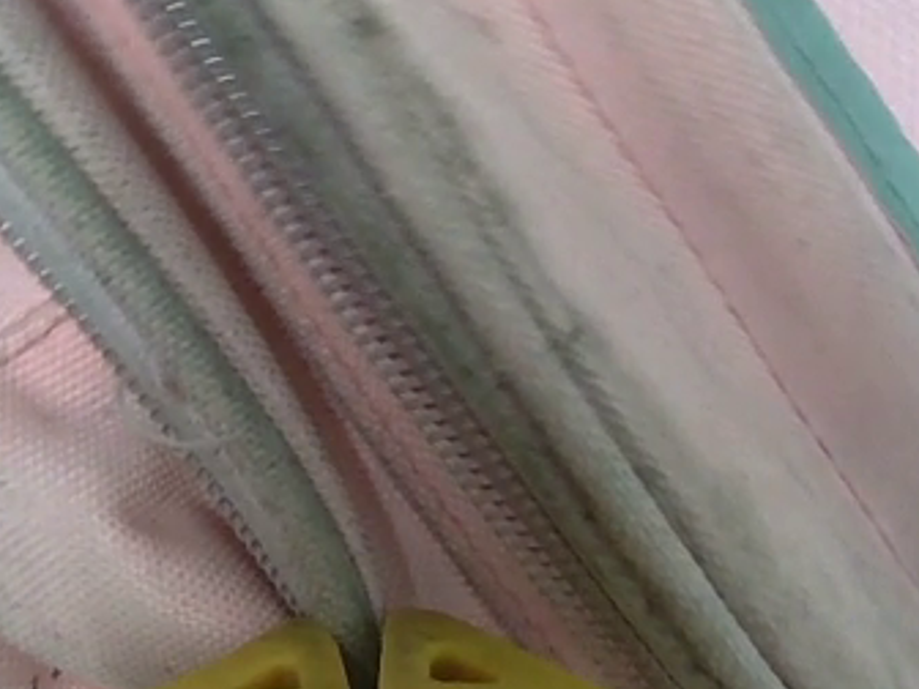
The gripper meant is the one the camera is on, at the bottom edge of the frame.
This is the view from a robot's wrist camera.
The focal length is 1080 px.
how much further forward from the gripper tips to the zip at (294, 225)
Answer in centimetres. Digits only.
1.6
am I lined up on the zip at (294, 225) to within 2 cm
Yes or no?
No.
